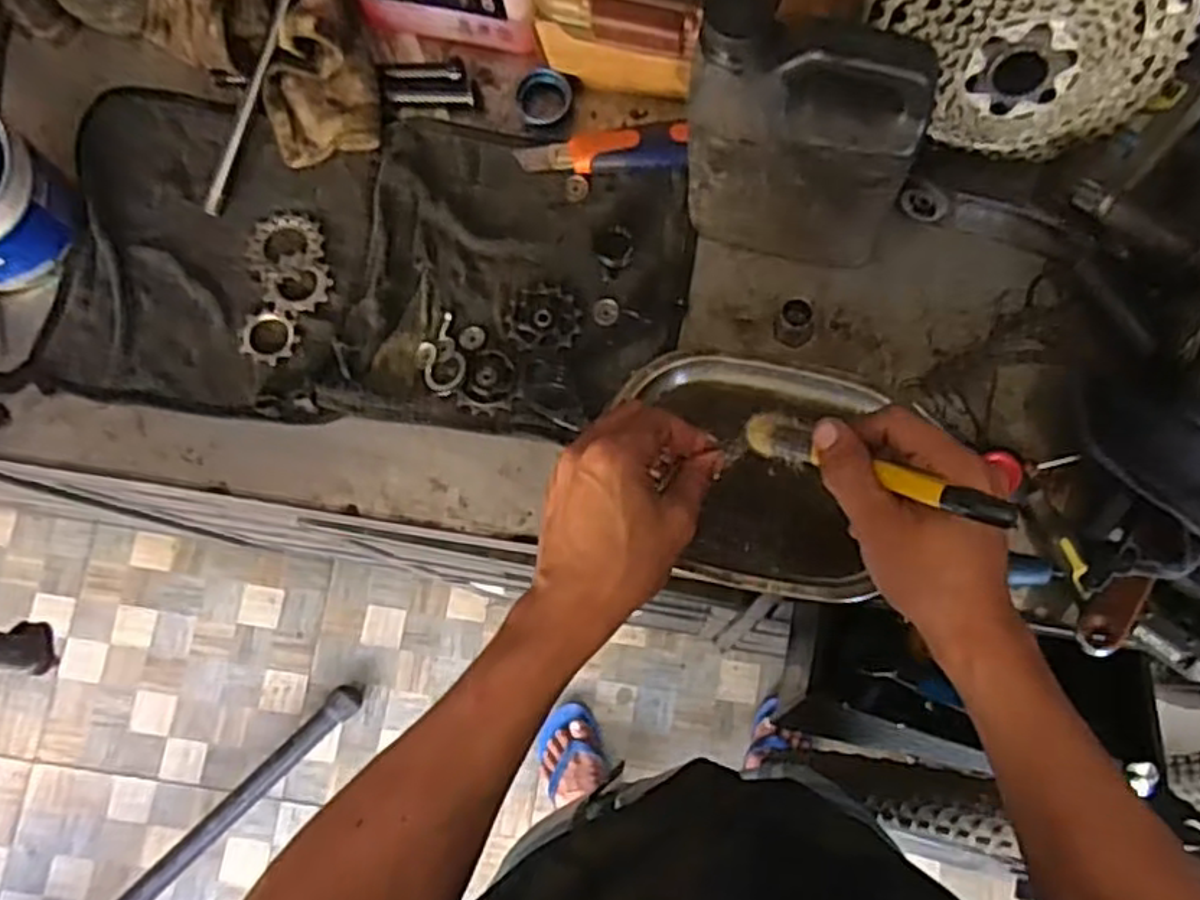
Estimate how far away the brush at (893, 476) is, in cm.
43.6
